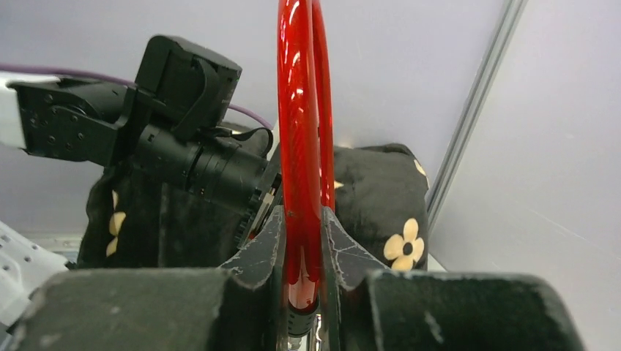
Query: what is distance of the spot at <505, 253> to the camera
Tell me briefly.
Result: Roughly 689 mm from the viewpoint.
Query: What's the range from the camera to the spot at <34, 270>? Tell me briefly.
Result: I'd say 326 mm.
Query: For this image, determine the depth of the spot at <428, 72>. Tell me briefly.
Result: Roughly 725 mm from the viewpoint.
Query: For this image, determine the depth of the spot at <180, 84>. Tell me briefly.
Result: Close to 242 mm.
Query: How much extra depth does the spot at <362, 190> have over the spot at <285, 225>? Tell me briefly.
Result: Just about 453 mm.
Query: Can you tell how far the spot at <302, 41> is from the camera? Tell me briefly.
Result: It's 102 mm away.
